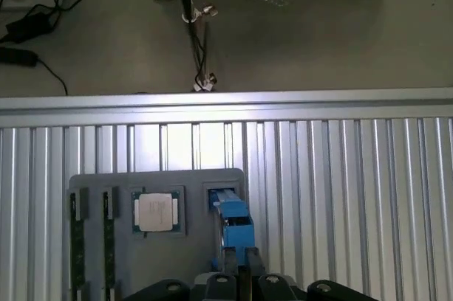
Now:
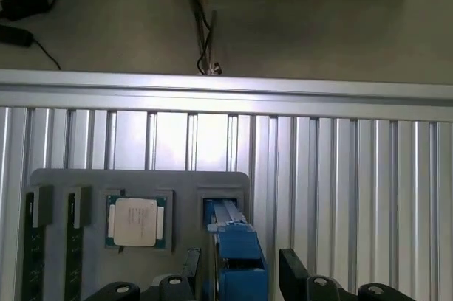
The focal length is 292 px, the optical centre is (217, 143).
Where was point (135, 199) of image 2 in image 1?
[154, 194]
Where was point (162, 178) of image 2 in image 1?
[174, 176]
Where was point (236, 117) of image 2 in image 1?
[231, 124]
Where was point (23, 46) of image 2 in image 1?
[29, 66]
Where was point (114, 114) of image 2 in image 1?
[131, 128]
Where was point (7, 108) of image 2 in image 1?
[46, 128]
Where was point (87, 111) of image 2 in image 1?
[111, 127]
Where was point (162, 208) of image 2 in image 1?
[176, 200]
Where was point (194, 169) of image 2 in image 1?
[199, 168]
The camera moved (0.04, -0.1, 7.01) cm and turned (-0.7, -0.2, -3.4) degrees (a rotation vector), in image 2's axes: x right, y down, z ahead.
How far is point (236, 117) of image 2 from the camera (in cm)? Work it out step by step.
In image 1: (231, 124)
Lens distortion: small
Without the rotation = (231, 124) rotated by (0.7, 0.2, 3.4) degrees = (233, 121)
Shift in y = 121 - 117 = 4 px, too small to triangulate
Estimated depth ≈ 28.7 cm
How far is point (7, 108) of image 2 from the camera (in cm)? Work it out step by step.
In image 1: (46, 128)
Lens distortion: small
Without the rotation = (46, 128) rotated by (0.7, 0.2, 3.4) degrees = (49, 114)
Shift in x = 49 - 7 = 42 px
Pixels from centre = 49 - 217 = -168 px
Depth = (focal length · move right - pixels from centre · move ahead) / shift = (292 · 0.04 - (-168) · 7.01) / 42 = (11.68 - (-1177.68)) / 42 = 1189.36 / 42 = 28.3 cm
